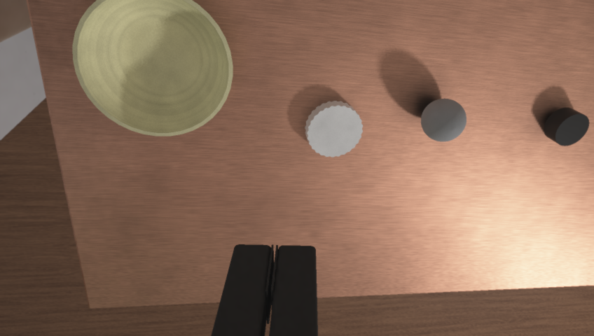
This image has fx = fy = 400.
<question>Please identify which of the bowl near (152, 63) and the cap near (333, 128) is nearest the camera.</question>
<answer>the bowl</answer>
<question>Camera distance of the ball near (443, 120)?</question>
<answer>34.9 cm</answer>
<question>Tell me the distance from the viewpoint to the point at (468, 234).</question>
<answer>47.9 cm</answer>
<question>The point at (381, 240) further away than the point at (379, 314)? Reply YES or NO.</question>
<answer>NO</answer>
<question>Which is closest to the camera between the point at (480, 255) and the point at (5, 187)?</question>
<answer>the point at (480, 255)</answer>
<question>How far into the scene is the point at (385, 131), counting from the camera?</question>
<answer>38.7 cm</answer>
